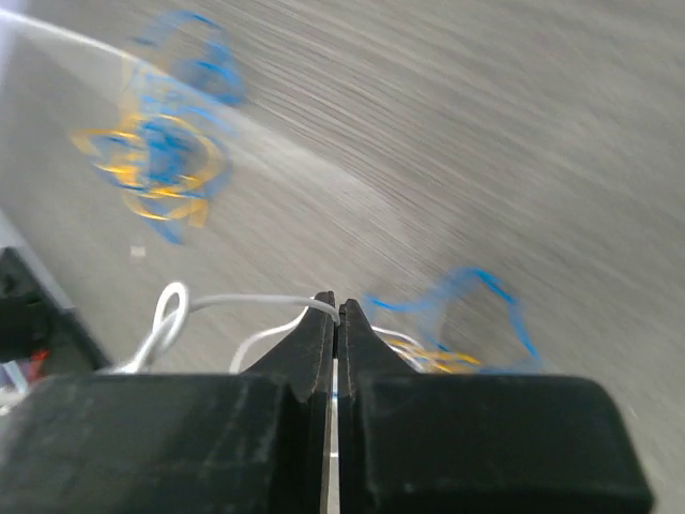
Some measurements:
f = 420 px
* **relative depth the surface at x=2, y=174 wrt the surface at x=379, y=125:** 21.7cm
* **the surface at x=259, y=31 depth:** 29.7cm
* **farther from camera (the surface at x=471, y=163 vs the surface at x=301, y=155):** The surface at x=301, y=155
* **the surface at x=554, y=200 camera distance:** 20.7cm
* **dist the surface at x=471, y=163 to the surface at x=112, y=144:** 31.9cm
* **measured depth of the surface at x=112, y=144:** 37.5cm
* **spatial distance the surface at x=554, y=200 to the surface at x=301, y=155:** 15.6cm
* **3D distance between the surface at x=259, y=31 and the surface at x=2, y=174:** 37.5cm
